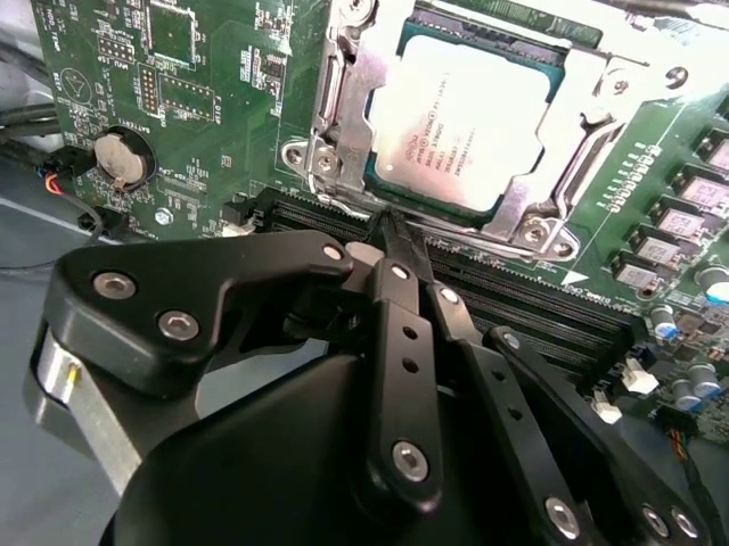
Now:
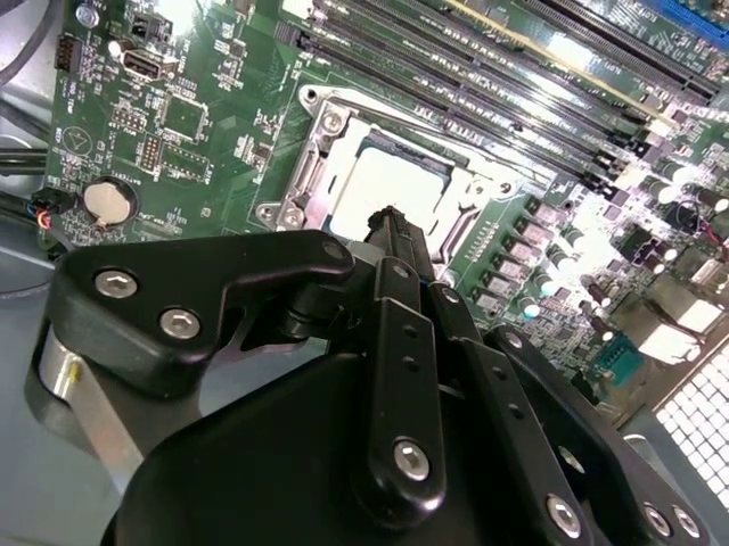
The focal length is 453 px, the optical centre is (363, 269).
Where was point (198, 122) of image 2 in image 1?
[189, 37]
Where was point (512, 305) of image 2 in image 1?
[684, 280]
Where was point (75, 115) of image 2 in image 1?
[64, 52]
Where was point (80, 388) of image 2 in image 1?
on the gripper
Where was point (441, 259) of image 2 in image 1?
[554, 211]
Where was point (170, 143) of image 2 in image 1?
[166, 74]
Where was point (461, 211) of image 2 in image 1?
[587, 128]
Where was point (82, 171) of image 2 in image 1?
[91, 122]
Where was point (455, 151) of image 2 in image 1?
[573, 21]
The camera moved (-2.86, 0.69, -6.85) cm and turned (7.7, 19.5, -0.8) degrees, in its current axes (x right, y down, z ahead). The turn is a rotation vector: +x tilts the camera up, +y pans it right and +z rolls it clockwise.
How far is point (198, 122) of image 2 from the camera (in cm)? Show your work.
Same point in image 1: (189, 37)
Lens distortion: small
With the camera's turn undone = (189, 37) rotated by (-7.7, -19.5, 0.8) degrees = (0, 66)
Parallax in x = 0 − 198 = -198 px
Pixels from centre = 0 − 363 = -363 px
Depth = (focal length × move right − pixels from centre × move ahead) ÷ parallax = (453 × (-2.86) − (-363) × (-6.85)) ÷ (-198) = (-1295.58 − 2486.55) ÷ (-198) = -3782.13 ÷ (-198) = 19.1 cm
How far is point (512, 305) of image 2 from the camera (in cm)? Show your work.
Same point in image 1: (684, 280)
Lens distortion: small
With the camera's turn undone = (684, 280) rotated by (-7.7, -19.5, 0.8) degrees = (493, 338)
Parallax in y = 338 − 305 = 33 px
Pixels from centre = 338 − 269 = 69 px
Depth = (focal length × move down − pixels from centre × move ahead) ÷ parallax = (453 × 0.69 − 69 × (-6.85)) ÷ 33 = (312.57 − (-472.65)) ÷ 33 = 785.22 ÷ 33 = 23.8 cm
